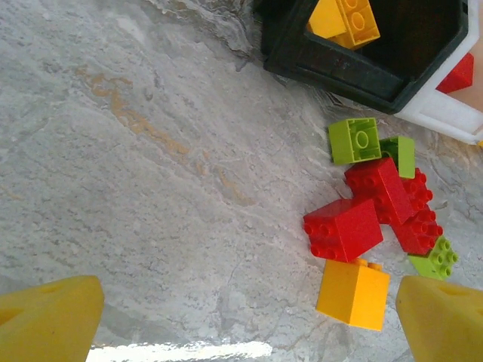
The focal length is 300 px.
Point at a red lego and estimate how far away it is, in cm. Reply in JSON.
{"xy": [343, 229], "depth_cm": 18.9}
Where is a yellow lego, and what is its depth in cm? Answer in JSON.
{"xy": [352, 296], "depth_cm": 19.1}
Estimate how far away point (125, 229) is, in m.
0.157
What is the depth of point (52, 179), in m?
0.143
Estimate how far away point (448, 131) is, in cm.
25.8
